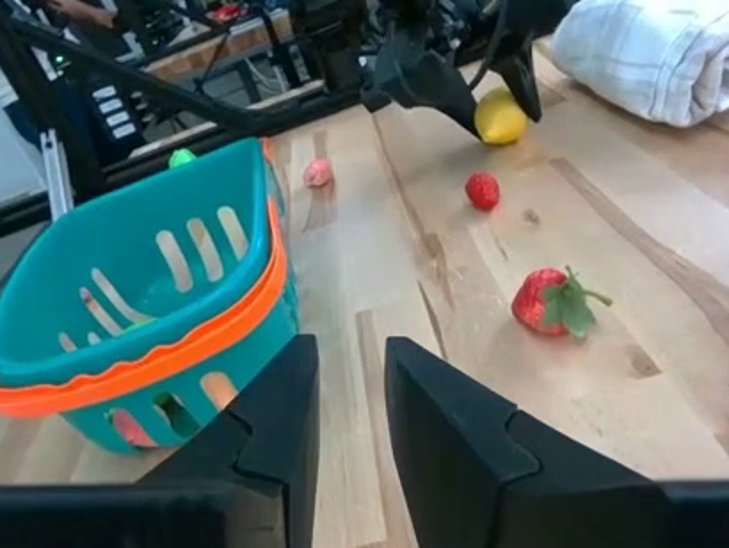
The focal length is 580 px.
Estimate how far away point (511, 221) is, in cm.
39.2
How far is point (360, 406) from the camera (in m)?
0.304
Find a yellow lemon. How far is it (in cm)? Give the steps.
Position in the image: (500, 118)
Endpoints: (484, 98), (512, 140)
Apparent size = sqrt((512 - 484)**2 + (140 - 98)**2) = 50 px
Actual size ~ 4.2 cm
Depth = focal length * actual size / apparent size = 580 * 4.2 / 50 = 48.7 cm
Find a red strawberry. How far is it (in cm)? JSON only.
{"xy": [480, 189], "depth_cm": 41.0}
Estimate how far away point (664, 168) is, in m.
0.379
